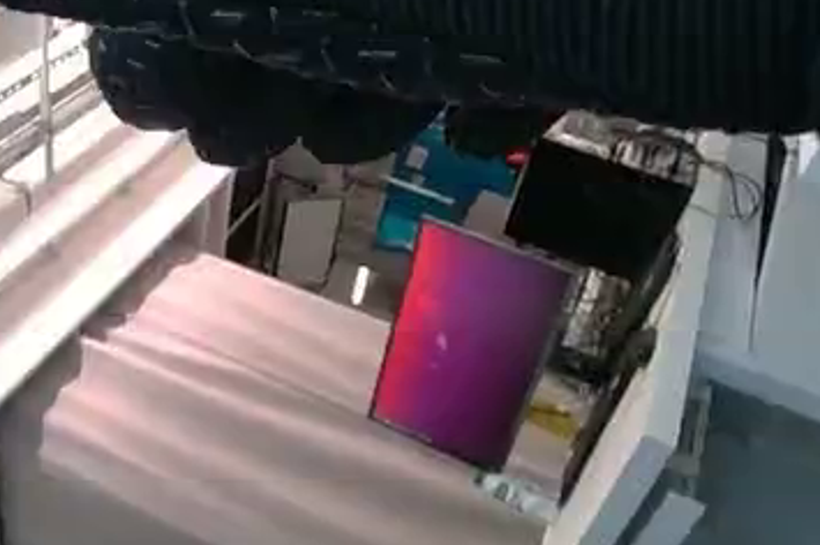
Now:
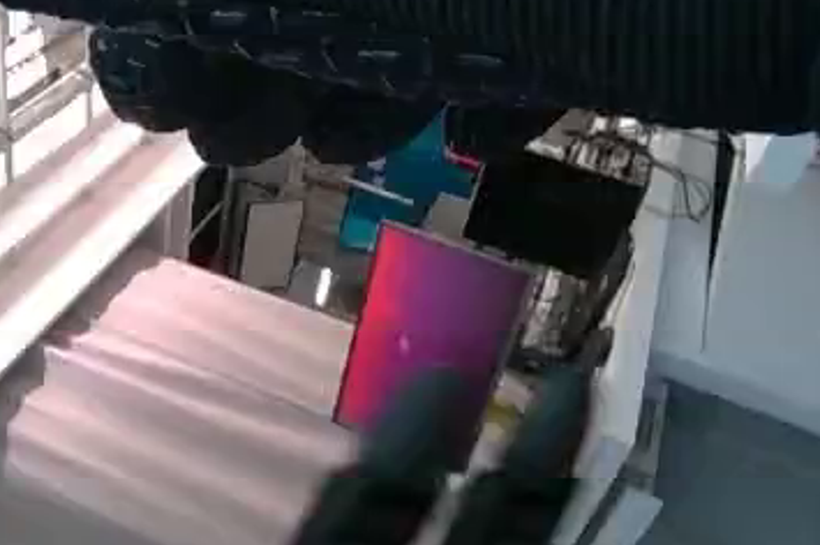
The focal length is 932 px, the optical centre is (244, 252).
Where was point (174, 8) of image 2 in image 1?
on the gripper
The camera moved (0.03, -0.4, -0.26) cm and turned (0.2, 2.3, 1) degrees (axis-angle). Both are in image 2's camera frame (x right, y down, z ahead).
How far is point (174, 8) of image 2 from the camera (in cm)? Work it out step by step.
Match in image 1: it moves with the camera, so can't triangulate
Depth by eye ~ 7.8 cm
